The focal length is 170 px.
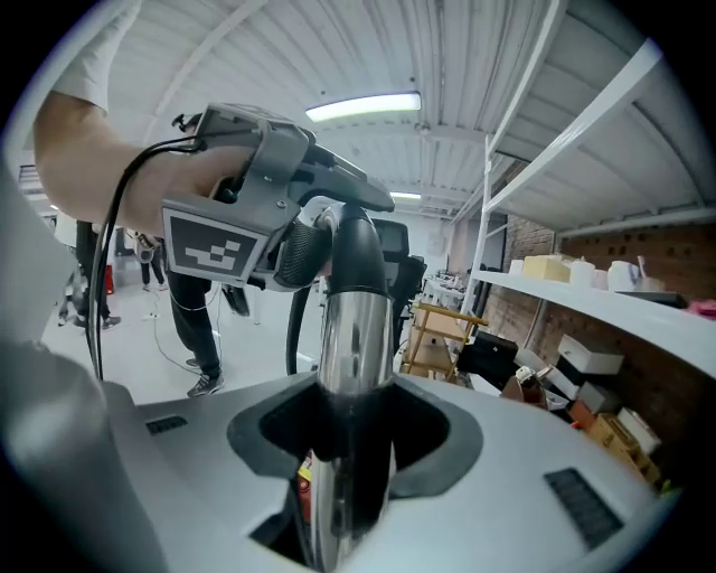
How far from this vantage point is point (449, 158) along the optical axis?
2.163 m

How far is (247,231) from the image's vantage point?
0.074m

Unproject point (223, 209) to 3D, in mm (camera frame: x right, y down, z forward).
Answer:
(-62, -38, 63)

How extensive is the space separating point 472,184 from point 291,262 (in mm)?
4138

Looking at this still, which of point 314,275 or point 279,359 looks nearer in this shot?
point 314,275

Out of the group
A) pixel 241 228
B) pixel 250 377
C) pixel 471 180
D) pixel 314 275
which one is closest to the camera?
pixel 241 228

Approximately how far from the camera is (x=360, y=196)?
0.137 meters

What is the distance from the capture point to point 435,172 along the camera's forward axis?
9.037ft

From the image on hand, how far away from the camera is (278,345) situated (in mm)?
1571

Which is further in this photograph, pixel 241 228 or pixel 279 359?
pixel 279 359

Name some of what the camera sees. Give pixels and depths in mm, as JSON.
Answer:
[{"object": "shiny metal pipe", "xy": [354, 336], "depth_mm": 76}]

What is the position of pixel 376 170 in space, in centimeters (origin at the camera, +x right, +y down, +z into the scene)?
(44.1, -260.0, 318.3)

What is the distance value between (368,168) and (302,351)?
365.8 cm

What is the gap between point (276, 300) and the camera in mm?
2802

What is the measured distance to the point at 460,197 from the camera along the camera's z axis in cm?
319.7

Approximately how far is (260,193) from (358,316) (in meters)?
0.085

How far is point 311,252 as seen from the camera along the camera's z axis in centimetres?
14.9

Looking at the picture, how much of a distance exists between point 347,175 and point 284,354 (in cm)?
164.1
